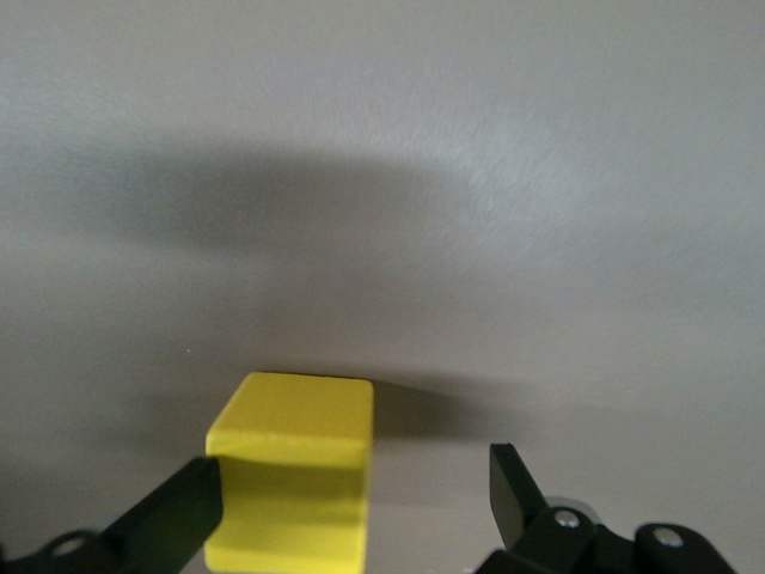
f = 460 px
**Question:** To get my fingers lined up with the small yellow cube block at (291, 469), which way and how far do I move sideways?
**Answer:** left: 0.018 metres

